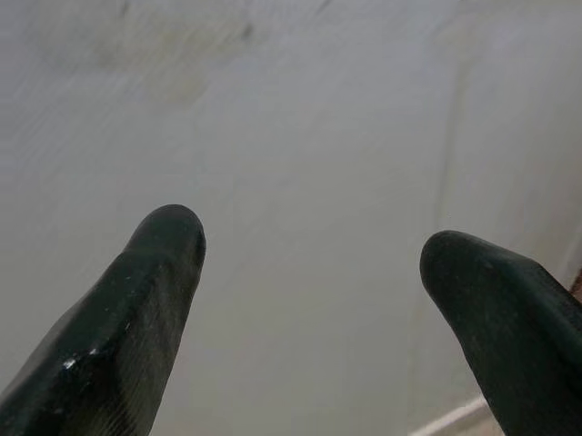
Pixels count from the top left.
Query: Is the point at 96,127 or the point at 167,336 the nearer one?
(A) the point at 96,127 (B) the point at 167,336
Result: (B) the point at 167,336
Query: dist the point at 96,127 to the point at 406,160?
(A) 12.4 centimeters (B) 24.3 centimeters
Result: (B) 24.3 centimeters
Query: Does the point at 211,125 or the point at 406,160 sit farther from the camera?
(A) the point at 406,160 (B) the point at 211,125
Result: (A) the point at 406,160
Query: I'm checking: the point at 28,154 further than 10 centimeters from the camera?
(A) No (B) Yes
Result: (B) Yes
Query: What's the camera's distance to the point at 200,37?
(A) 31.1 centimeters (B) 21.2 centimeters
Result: (B) 21.2 centimeters
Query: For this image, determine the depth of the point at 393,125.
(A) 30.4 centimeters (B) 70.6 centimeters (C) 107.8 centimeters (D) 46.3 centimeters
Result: (A) 30.4 centimeters
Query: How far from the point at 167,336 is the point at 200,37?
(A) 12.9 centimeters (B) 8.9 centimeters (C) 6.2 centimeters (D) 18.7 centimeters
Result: (D) 18.7 centimeters
